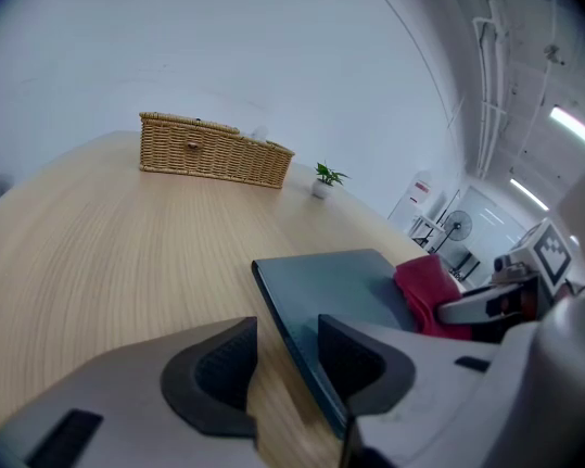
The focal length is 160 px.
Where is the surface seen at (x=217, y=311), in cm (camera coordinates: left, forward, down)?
(5.5, 10.7, 5.8)

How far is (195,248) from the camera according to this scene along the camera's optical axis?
5.75 inches

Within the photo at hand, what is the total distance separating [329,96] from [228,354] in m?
1.160

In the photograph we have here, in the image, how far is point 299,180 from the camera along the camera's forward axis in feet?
1.771

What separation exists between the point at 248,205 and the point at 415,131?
6.515 feet

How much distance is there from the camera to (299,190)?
1.445 ft

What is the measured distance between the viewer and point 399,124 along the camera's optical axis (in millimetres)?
1157

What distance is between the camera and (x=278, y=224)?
247 mm

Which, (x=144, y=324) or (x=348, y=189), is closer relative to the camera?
(x=144, y=324)

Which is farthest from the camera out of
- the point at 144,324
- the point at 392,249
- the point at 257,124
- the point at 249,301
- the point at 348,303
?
the point at 257,124

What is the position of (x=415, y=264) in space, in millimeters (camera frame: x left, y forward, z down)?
(-156, 180, 38)

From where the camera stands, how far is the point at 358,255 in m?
0.234

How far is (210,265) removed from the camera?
5.41 inches

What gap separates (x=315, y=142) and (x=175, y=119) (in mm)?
906

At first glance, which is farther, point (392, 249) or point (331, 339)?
point (392, 249)

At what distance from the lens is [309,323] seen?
11.7cm

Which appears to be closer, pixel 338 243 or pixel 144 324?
pixel 144 324

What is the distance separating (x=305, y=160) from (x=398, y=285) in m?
0.968

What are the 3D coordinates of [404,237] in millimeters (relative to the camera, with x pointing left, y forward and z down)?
(-388, 509, 11)

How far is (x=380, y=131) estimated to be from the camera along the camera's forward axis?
1117 millimetres

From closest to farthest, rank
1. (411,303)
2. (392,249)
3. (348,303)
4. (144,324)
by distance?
(144,324), (348,303), (411,303), (392,249)

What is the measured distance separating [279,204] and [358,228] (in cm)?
20.0

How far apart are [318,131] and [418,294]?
1026 mm
